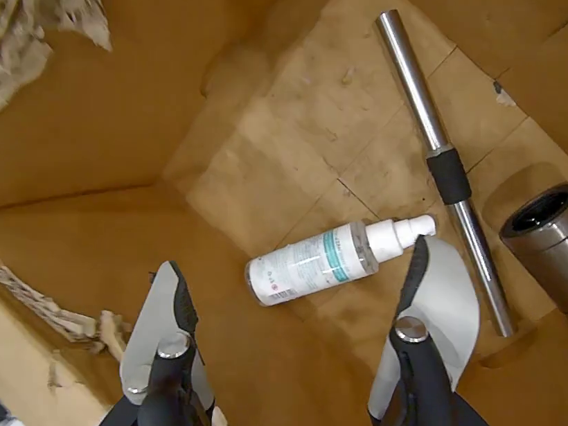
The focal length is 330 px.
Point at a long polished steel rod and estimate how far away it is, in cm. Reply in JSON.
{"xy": [442, 160], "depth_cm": 20.3}
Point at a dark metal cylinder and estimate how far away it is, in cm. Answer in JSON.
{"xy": [562, 236], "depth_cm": 17.2}
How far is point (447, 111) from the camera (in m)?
0.21
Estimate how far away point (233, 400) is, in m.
0.18
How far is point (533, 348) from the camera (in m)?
0.22
